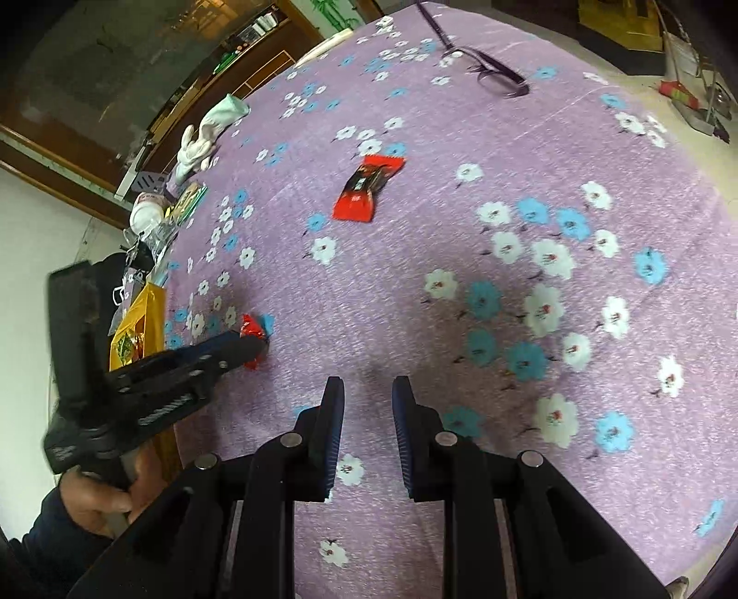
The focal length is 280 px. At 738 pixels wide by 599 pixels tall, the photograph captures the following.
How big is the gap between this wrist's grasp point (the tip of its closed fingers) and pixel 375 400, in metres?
0.034

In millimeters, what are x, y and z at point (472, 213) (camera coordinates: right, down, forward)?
(65, -61, 162)

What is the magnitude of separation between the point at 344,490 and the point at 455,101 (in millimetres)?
317

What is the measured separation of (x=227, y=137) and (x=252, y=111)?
2.88 inches

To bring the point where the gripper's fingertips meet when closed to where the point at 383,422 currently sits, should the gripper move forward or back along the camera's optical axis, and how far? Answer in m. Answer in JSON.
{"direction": "forward", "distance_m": 0.023}

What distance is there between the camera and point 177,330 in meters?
0.285

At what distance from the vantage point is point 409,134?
8.18 inches

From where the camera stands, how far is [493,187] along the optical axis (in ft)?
0.519

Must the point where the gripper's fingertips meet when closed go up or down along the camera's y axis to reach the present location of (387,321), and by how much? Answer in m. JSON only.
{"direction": "up", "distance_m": 0.030}

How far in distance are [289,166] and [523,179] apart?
240 millimetres

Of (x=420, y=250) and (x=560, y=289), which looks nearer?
(x=560, y=289)

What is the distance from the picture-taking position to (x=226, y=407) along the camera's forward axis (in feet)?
0.719

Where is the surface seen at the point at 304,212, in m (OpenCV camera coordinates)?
(-0.058, -0.089, 0.241)

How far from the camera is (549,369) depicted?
11.7 centimetres

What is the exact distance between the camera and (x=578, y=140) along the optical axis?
130 mm

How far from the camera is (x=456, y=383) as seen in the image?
0.139m

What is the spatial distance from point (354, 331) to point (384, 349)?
0.025m

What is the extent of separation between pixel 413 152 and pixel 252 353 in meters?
0.199

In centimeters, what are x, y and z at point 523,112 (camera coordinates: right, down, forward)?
(12.3, -15.6, 15.8)

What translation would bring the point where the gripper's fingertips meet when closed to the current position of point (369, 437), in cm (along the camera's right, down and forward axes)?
(0.0, 3.7, 2.4)

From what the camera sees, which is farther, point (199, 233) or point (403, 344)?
point (199, 233)

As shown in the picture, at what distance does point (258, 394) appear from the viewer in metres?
0.205

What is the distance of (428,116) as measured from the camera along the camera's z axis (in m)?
0.204

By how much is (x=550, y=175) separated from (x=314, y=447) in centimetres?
19.4

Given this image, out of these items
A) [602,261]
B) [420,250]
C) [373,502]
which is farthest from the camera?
[420,250]

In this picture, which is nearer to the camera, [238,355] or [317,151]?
[238,355]

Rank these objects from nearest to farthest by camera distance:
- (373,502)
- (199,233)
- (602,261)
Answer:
(602,261) → (373,502) → (199,233)
